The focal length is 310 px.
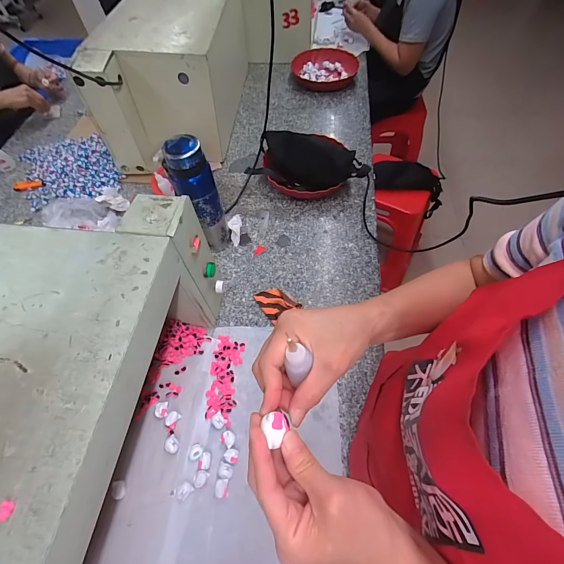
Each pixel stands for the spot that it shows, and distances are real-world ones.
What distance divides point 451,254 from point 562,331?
5.412 ft

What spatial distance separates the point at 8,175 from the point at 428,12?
150.4 centimetres

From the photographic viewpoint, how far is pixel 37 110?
1.05 meters

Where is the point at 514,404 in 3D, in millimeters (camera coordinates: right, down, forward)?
(146, 77, 193)

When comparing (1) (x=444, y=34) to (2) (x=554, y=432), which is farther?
(1) (x=444, y=34)

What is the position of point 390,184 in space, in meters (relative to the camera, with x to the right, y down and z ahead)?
(0.421, -0.376, 1.190)

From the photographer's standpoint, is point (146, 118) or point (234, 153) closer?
point (146, 118)

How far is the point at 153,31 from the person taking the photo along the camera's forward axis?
2.425 ft

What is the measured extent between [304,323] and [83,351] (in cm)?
25.4

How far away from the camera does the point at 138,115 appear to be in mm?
773

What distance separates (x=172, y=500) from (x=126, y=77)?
0.89 m

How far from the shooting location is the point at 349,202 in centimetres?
83.3

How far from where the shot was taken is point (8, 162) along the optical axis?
94.4cm

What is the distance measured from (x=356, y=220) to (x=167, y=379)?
1.901ft

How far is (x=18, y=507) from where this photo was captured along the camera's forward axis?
0.27 m

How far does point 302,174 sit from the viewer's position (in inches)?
32.16

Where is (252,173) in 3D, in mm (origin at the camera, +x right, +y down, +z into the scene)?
(-83, -300, 852)

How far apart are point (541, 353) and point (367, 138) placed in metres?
0.93

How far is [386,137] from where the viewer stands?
1905 mm

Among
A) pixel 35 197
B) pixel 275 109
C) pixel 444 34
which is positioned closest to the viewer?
pixel 35 197

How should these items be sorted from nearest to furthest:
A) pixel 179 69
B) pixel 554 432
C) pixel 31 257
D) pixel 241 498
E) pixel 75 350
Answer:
pixel 554 432
pixel 75 350
pixel 31 257
pixel 241 498
pixel 179 69

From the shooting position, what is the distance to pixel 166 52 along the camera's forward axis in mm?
696

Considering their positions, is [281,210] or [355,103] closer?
[281,210]
